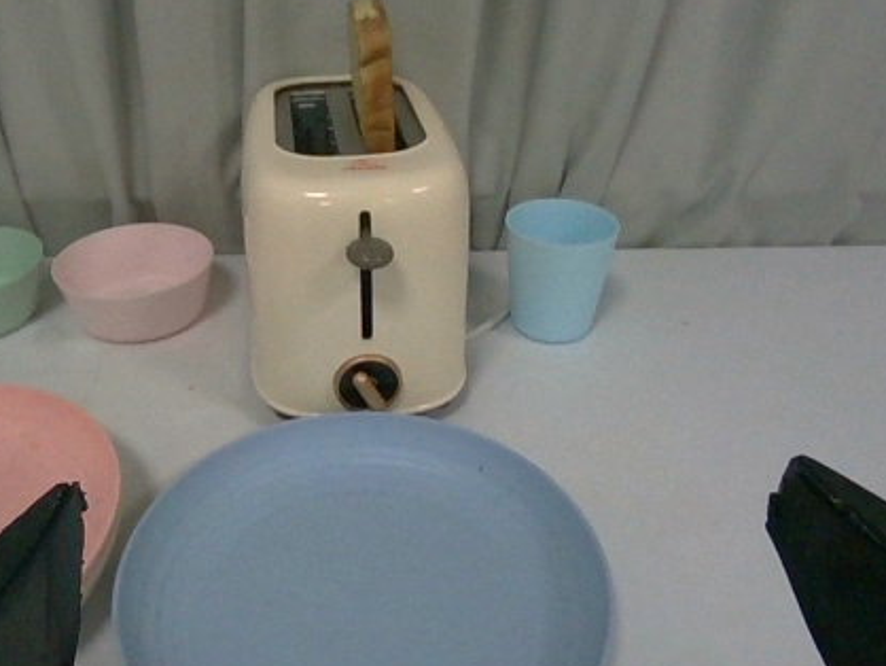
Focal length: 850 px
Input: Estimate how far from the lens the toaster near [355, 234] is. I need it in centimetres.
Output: 45.0 centimetres
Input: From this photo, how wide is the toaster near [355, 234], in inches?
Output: 4.9 inches
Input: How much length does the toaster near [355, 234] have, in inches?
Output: 7.4 inches
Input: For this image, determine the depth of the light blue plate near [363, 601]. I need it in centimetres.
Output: 40.4 centimetres
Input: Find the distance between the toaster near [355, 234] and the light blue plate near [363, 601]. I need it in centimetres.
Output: 18.5 centimetres
